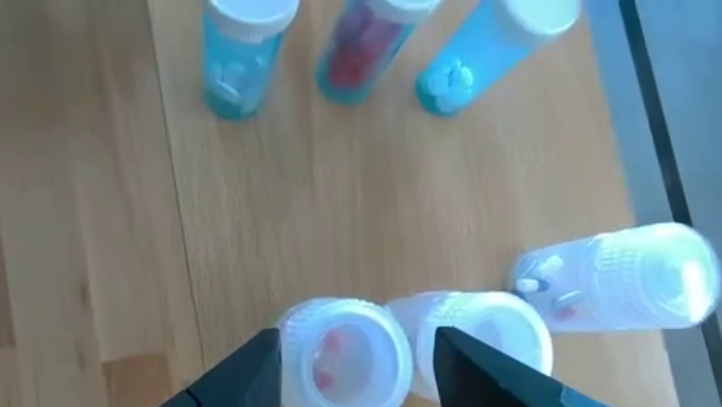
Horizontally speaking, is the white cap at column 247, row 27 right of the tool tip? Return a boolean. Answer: false
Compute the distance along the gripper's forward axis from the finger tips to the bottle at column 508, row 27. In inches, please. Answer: 2.3 in
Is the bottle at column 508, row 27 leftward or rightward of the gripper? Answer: right
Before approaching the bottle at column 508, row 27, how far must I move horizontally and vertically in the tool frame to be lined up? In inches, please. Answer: 1.8 in right and 2.9 in up
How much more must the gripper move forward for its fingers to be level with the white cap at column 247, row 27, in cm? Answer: 3.7 cm
